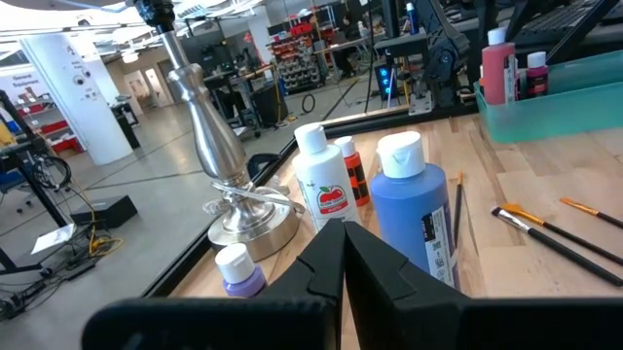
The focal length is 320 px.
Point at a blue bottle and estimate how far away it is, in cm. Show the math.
Location: (414, 214)
Opposite edges: (377, 215), (449, 207)
Apparent span = sqrt((449 - 377)**2 + (215 - 207)**2) = 72 px
True span ~ 4.9 cm
Distance from the camera = focal length * true span / apparent span = 320 * 4.9 / 72 = 21.8 cm
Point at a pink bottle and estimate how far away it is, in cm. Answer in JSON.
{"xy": [496, 71], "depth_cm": 52.3}
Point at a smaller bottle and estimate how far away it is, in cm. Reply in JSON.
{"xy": [535, 74], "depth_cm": 53.5}
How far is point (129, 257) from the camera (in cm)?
210.2
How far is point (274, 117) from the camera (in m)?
3.810
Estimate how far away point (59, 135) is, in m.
4.018
